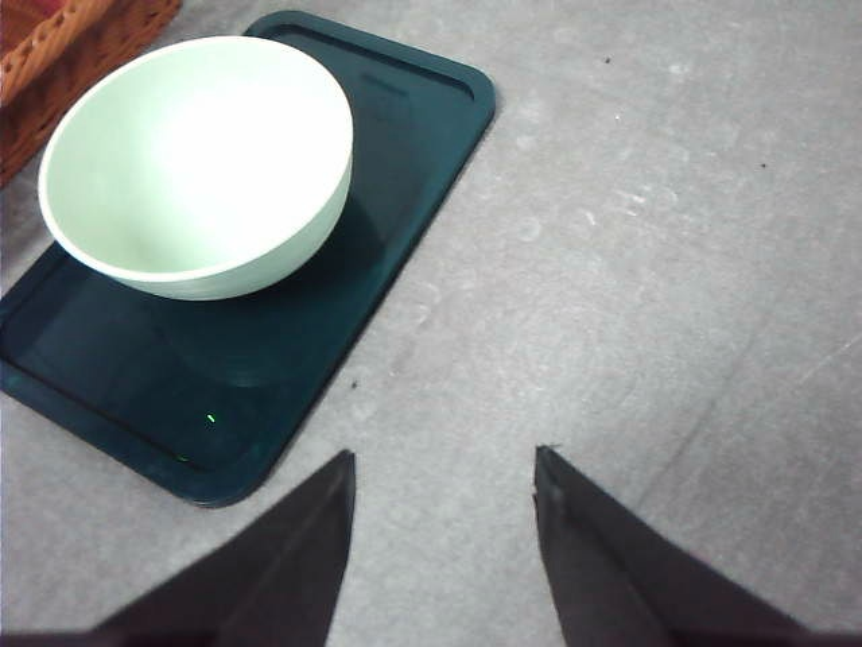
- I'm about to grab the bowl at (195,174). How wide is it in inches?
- about 5.0 inches
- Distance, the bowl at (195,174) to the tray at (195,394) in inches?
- about 4.5 inches
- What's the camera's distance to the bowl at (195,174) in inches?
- about 12.2 inches
